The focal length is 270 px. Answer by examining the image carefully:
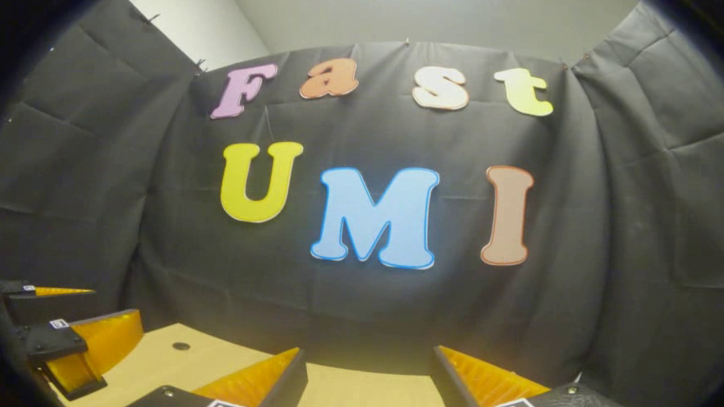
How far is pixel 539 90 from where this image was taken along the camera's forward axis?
0.80 metres

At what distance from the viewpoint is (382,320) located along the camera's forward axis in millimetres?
665

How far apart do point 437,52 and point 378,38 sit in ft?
3.84

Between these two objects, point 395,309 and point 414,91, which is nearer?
point 395,309

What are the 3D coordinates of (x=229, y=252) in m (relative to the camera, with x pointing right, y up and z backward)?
(-0.448, -0.174, -0.793)

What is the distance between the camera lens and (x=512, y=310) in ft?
1.94

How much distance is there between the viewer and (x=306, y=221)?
0.78 metres

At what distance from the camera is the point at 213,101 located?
99.9 centimetres

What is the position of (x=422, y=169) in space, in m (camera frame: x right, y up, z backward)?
(0.176, 0.116, -0.759)

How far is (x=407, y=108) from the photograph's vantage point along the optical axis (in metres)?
0.84

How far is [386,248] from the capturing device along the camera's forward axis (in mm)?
712

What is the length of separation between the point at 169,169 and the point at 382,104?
927 millimetres

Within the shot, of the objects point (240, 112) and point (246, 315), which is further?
point (240, 112)

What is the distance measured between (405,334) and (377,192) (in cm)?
47.2

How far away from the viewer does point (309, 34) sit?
1.74m

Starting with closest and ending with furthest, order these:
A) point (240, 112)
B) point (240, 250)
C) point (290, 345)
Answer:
point (290, 345) → point (240, 250) → point (240, 112)

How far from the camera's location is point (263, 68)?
3.348 feet

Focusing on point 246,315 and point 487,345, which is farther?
point 246,315

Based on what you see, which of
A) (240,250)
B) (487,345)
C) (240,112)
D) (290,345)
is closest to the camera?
(487,345)

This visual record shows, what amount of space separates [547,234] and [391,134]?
23.37 inches

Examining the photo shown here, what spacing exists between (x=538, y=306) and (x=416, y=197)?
511mm

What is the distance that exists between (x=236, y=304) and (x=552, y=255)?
99.8cm

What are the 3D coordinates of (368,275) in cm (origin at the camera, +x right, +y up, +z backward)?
(1.9, -22.5, -70.6)
